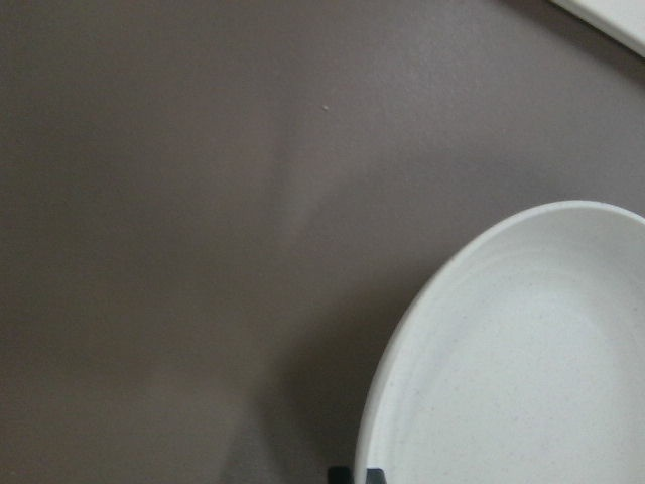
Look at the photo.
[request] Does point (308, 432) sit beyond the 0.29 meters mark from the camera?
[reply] no
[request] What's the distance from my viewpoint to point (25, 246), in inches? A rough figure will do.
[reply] Point (25, 246) sits about 7 inches away.
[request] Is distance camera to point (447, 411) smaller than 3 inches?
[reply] no
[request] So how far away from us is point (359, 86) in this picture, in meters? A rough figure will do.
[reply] That's 0.21 meters.
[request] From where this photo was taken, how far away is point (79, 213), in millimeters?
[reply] 173 millimeters from the camera.
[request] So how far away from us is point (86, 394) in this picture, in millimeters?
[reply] Maybe 172 millimeters.
